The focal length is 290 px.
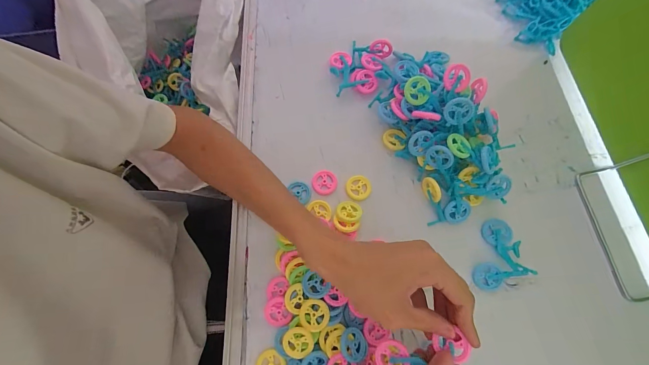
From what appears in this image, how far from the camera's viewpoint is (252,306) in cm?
30.6

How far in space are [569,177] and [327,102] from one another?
0.315 meters

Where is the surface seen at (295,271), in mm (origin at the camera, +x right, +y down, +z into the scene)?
(-31, 94, 302)

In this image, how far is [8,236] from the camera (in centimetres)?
21.5

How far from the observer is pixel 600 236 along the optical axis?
338 mm

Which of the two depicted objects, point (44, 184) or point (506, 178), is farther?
point (506, 178)

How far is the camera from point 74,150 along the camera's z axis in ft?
0.760

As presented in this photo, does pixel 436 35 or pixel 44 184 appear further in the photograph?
pixel 436 35

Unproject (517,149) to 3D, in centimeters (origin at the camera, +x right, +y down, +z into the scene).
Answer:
(23.9, -4.1, 35.6)

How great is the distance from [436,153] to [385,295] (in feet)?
0.556

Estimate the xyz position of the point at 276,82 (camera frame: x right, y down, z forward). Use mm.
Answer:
(-64, -134, 383)

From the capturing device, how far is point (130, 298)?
305mm

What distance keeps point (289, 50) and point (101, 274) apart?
346 millimetres

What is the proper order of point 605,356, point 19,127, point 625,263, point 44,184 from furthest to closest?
point 625,263
point 605,356
point 44,184
point 19,127

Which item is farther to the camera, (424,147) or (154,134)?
(424,147)

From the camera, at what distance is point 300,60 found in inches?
15.48

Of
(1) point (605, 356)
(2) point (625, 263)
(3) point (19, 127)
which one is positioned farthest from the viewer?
(2) point (625, 263)

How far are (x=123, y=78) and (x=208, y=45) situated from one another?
12.4 centimetres

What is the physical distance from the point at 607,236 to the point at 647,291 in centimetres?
6.4

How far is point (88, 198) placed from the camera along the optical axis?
27.0 cm

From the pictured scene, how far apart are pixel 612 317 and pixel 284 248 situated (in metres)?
0.360

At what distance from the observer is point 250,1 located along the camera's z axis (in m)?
0.420

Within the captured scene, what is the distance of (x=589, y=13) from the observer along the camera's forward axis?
0.340 meters
